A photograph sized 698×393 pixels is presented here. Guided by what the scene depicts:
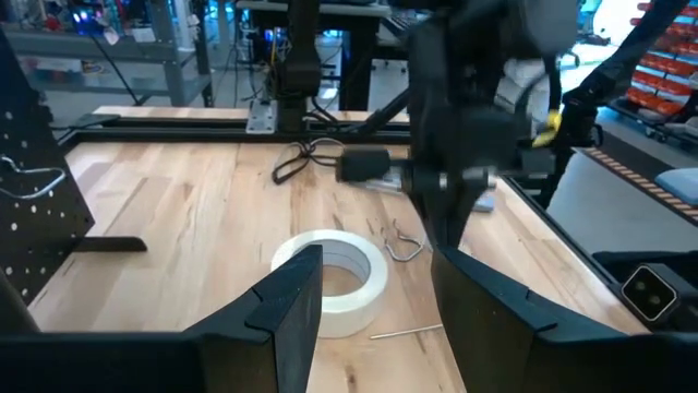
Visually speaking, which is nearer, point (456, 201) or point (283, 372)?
point (283, 372)

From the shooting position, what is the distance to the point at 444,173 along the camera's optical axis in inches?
11.02

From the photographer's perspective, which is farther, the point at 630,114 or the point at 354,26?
the point at 630,114

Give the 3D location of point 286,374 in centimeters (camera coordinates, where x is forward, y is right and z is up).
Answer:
(6.5, -1.2, -3.3)

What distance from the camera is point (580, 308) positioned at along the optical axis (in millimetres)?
376

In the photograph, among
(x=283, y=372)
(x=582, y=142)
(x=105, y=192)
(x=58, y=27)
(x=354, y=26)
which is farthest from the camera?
(x=58, y=27)

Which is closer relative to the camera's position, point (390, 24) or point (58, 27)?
point (390, 24)

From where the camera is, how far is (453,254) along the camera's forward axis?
9.7cm

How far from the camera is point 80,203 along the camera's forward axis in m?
0.373

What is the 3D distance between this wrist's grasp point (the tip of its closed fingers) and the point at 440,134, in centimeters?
18.8

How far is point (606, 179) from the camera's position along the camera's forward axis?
8.236 feet

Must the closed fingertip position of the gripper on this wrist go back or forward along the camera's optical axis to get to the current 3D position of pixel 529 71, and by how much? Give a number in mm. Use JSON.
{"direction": "forward", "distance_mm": 130}

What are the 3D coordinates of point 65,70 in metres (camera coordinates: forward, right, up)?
(2.176, -1.781, 0.807)

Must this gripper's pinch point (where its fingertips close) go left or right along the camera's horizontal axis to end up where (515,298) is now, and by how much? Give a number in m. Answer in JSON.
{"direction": "right", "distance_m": 0.022}

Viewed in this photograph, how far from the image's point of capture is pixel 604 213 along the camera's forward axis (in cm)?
212.2

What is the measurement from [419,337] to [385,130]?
47.0 centimetres

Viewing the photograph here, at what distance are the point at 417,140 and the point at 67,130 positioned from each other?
62.7 cm

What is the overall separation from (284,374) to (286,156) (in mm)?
574

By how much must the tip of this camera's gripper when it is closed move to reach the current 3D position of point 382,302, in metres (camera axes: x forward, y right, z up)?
(0.252, 0.021, -0.086)

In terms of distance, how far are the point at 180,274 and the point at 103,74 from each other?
8.119ft

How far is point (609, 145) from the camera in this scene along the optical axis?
3.063 metres

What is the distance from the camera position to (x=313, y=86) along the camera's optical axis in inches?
24.32

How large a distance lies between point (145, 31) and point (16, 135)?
1853mm

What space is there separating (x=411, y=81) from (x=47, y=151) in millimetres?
342

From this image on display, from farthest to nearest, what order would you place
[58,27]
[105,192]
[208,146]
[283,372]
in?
[58,27] > [208,146] > [105,192] > [283,372]

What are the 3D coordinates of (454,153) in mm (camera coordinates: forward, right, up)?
(264, 77, 35)

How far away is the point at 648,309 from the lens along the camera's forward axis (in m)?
0.356
